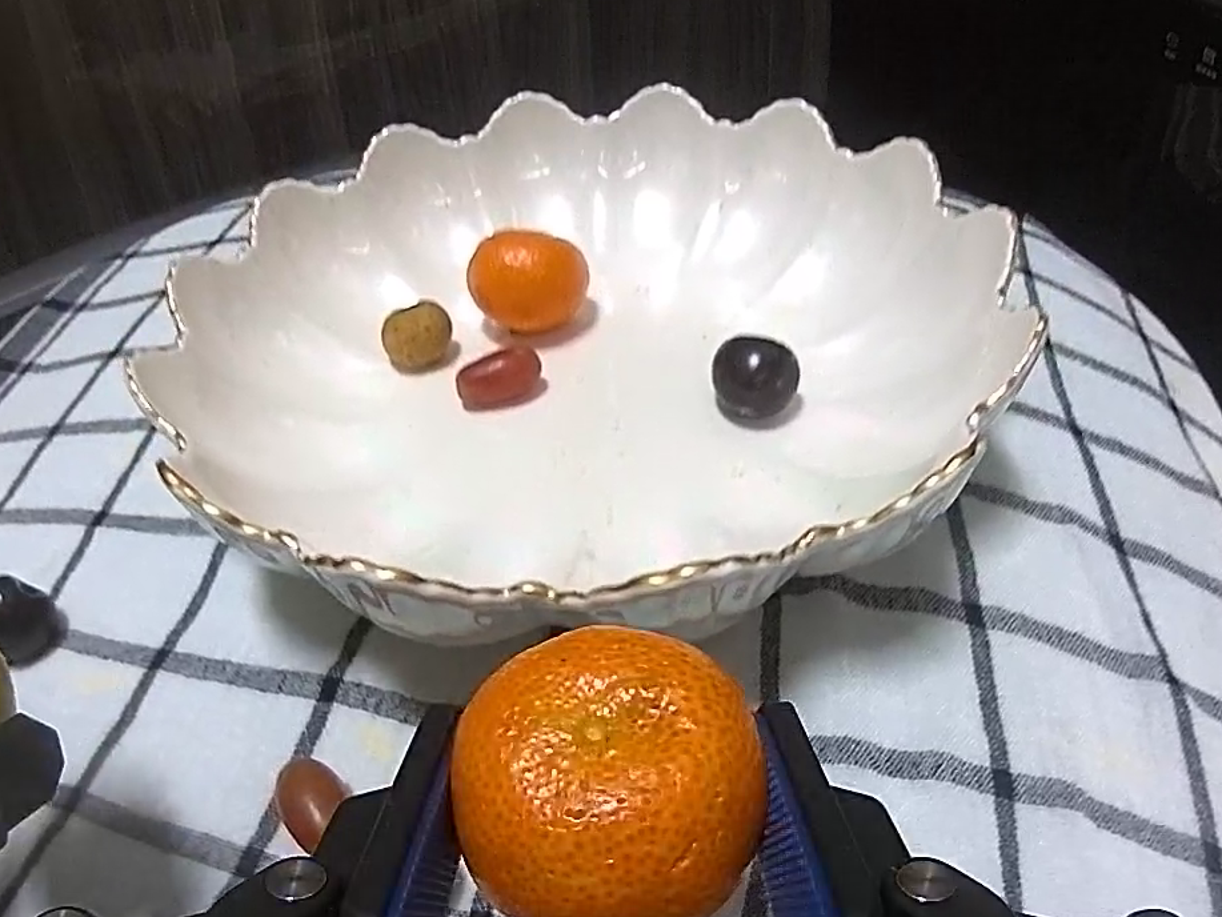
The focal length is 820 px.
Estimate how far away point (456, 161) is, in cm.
34.1
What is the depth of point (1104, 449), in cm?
25.2
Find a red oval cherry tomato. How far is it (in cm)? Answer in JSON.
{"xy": [500, 380], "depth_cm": 27.8}
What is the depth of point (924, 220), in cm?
26.8
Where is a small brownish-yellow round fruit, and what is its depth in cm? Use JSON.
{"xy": [417, 333], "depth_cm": 29.3}
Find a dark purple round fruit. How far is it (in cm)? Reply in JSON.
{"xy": [757, 377], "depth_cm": 25.8}
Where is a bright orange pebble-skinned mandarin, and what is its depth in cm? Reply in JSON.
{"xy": [607, 787], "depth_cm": 9.2}
